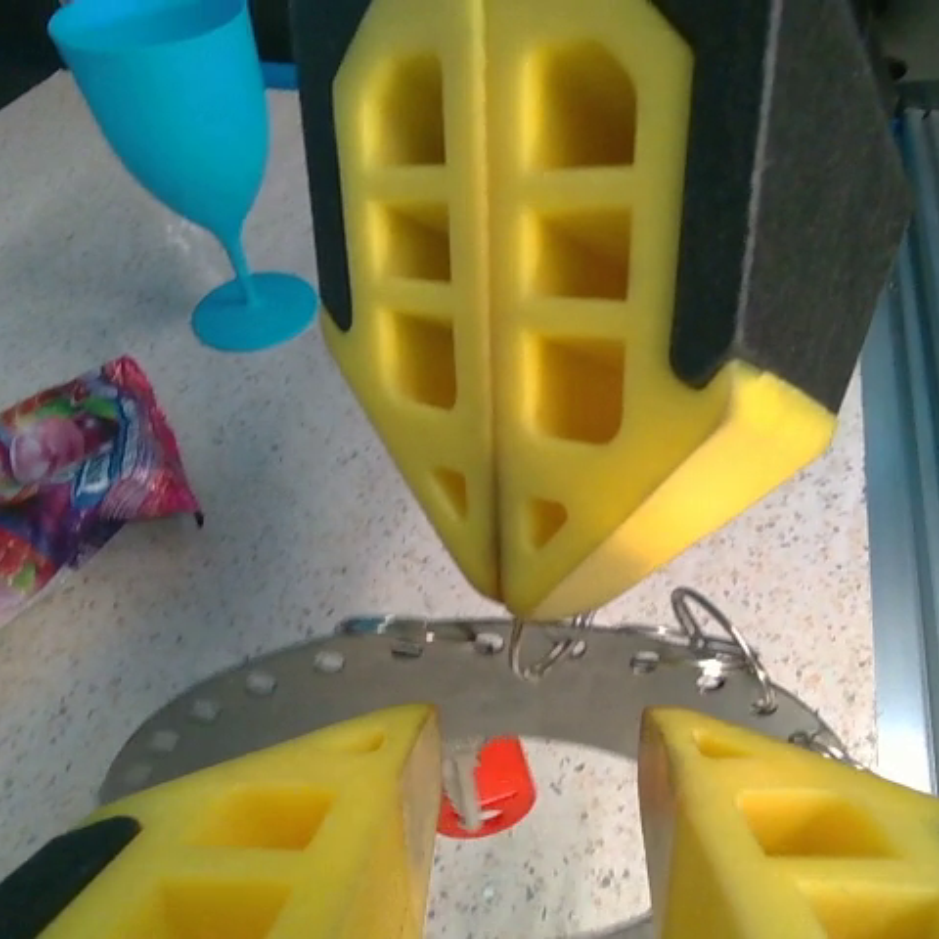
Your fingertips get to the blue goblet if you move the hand 6 inches left, 3 inches up and 11 inches forward.
